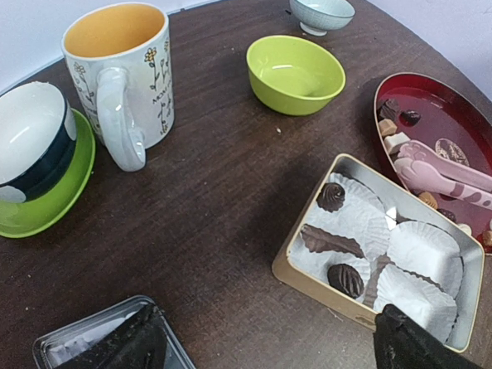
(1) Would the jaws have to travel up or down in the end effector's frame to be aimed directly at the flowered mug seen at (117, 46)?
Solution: Move up.
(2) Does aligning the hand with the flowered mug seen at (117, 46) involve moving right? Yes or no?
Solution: No
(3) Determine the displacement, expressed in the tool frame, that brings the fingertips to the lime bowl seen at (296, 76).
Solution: Move the gripper 3.2 cm right, 6.5 cm up and 29.5 cm forward.
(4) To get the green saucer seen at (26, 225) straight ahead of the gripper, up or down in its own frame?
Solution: Go down.
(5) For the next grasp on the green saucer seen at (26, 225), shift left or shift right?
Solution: Going by the photo, left.
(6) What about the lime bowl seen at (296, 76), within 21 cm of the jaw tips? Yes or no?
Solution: No
